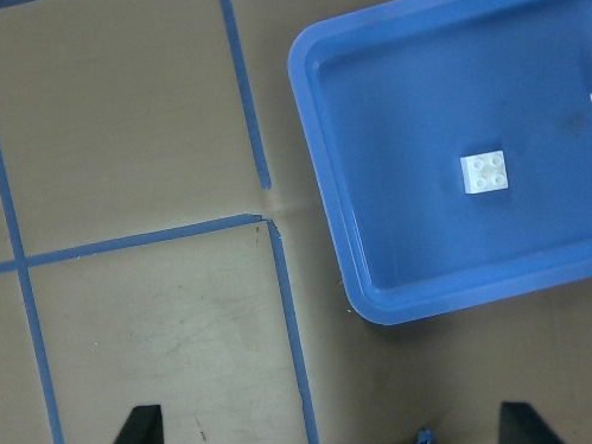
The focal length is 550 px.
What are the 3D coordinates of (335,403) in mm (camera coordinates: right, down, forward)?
(37, 170, 521)

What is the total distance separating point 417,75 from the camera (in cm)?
49.5

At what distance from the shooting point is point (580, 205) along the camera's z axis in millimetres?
500

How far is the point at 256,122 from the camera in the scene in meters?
0.503

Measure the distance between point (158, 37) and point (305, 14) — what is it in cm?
13.6

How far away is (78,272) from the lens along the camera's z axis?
20.42 inches

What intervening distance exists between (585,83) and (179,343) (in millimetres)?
440

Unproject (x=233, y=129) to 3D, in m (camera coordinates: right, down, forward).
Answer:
(-0.058, -0.085, 0.505)

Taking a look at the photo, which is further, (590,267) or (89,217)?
(89,217)

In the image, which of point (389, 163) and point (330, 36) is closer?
point (330, 36)

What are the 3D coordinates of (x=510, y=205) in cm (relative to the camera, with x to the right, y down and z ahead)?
(19.5, -1.5, 50.2)

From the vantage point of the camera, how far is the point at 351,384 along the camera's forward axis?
0.519 metres

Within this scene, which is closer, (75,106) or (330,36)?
(330,36)

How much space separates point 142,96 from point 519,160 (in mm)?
348

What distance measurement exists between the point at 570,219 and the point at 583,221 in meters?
0.012

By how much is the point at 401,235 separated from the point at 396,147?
0.264 feet

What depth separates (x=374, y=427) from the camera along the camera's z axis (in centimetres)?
52.2

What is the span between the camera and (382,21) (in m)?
0.461

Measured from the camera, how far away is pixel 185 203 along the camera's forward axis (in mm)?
511

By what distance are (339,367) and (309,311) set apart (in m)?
0.060

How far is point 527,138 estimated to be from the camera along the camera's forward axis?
0.497 m
